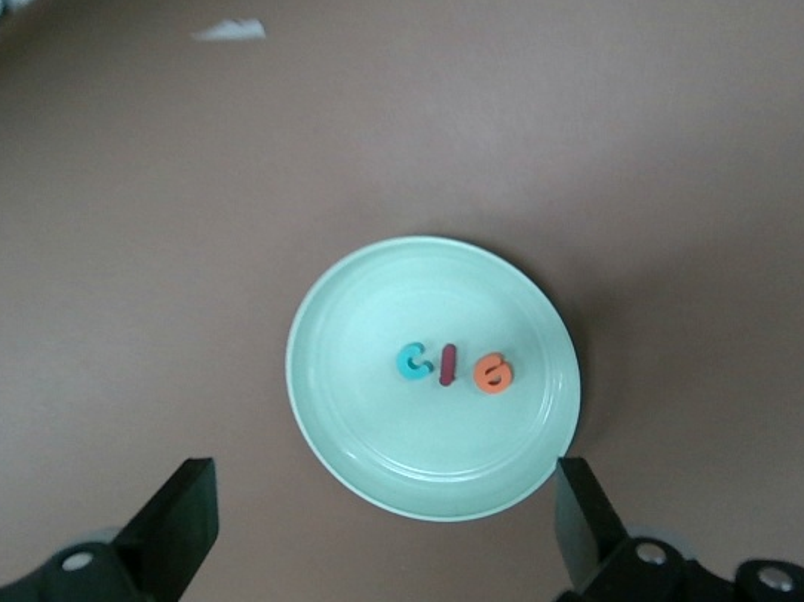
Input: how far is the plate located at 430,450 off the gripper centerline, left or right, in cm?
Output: right: 1.4 cm
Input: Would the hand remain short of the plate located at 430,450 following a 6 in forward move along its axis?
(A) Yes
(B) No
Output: (A)
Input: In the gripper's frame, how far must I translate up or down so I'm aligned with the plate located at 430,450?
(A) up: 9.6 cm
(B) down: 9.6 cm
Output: (B)
